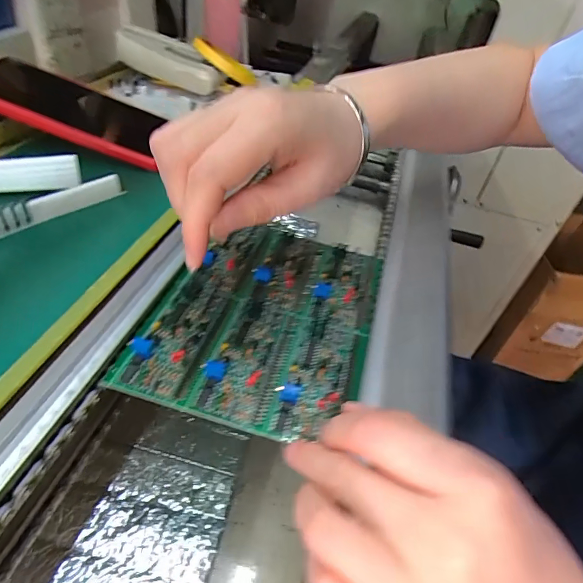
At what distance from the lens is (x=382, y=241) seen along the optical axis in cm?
34.9

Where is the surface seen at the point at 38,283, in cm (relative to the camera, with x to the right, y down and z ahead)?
(-17.1, -0.6, 28.5)

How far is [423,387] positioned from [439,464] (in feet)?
0.317

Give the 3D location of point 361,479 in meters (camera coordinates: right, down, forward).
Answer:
(0.024, 0.065, 0.145)

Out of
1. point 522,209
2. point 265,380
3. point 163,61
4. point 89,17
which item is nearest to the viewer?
point 265,380

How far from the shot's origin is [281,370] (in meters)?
0.231

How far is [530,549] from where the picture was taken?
125 millimetres

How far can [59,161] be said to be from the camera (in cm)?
33.1

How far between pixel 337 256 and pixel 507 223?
709 mm

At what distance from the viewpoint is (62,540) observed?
242mm

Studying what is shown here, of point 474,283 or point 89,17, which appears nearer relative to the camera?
point 89,17

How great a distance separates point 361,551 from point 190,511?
168 mm

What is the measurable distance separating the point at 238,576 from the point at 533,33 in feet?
2.843

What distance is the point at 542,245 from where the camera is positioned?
0.911m

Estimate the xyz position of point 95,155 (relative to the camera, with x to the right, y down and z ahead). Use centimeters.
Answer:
(-15.9, -11.1, 34.3)

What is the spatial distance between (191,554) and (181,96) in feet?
1.363

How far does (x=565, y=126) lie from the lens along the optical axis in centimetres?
27.9

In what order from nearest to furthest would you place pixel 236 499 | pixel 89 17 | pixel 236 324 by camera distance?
pixel 236 324
pixel 236 499
pixel 89 17

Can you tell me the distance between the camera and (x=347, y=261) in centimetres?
31.2

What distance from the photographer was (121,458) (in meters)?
0.279

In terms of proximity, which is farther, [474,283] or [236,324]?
[474,283]

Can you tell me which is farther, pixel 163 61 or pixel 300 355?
pixel 163 61

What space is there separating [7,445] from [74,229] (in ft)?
0.517
